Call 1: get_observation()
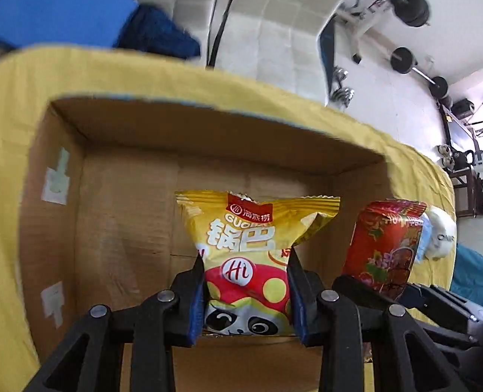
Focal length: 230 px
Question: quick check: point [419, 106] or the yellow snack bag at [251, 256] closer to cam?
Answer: The yellow snack bag at [251, 256]

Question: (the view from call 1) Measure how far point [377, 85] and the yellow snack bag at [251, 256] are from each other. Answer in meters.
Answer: ~2.044 m

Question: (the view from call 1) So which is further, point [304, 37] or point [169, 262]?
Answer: Point [304, 37]

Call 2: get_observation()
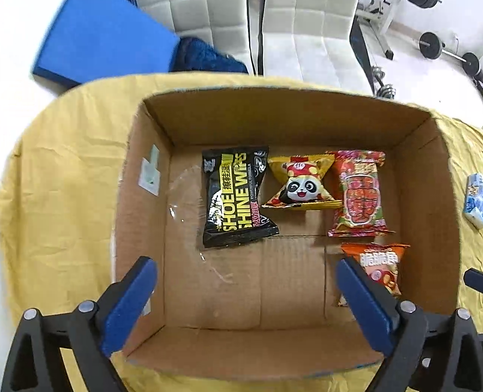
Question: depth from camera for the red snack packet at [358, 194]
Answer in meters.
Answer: ~0.246 m

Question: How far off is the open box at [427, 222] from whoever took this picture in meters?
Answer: ~0.210 m

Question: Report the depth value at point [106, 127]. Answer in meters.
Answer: ~0.319 m

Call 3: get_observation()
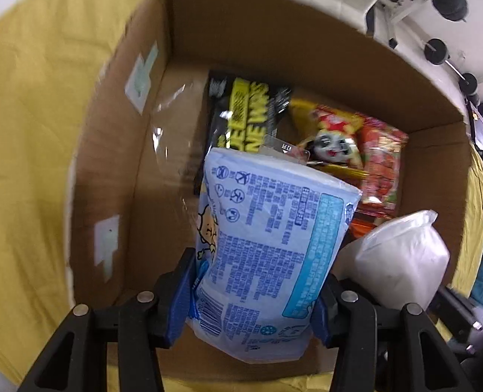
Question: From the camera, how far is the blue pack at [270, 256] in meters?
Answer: ~0.080 m

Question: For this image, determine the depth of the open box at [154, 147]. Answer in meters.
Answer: ~0.193 m

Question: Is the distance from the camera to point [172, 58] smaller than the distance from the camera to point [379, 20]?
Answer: Yes

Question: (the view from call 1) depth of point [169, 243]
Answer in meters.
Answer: ~0.252 m

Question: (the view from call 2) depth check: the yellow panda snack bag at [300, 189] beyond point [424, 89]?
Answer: No

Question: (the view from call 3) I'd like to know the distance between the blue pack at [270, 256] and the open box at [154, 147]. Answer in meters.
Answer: ~0.158 m

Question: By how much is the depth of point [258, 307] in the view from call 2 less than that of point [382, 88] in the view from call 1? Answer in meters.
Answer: 1.260 m

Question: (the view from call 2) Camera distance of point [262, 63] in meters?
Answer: ~0.743 m

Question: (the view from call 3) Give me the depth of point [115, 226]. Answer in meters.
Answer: ~0.155 m

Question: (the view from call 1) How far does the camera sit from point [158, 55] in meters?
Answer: ~0.563 m

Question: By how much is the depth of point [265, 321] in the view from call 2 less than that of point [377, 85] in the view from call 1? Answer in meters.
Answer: 1.253 m

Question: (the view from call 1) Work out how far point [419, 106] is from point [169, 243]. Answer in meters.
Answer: ~2.588 m

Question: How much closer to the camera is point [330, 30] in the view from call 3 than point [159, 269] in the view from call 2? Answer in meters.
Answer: 0.123 m

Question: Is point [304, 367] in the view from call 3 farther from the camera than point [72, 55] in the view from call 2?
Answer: No

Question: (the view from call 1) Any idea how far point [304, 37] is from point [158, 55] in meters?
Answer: ~0.615 m

